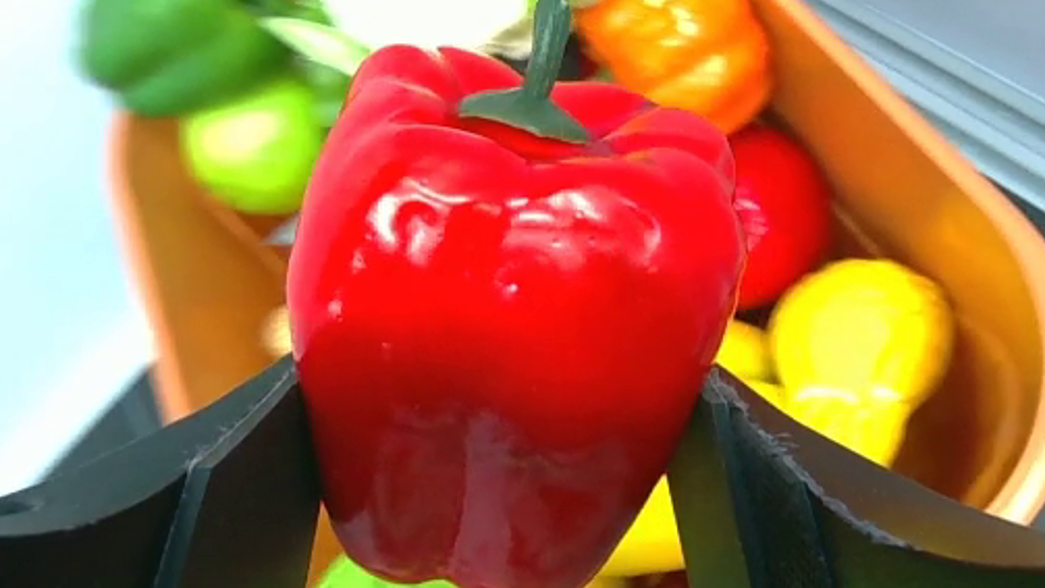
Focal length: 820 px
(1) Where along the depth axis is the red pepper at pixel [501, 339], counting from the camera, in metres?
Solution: 0.105 metres from the camera.
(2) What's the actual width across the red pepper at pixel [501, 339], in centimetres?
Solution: Looks like 6.0 centimetres.
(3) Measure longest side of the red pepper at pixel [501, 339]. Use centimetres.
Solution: Around 8.6 centimetres, longest side.
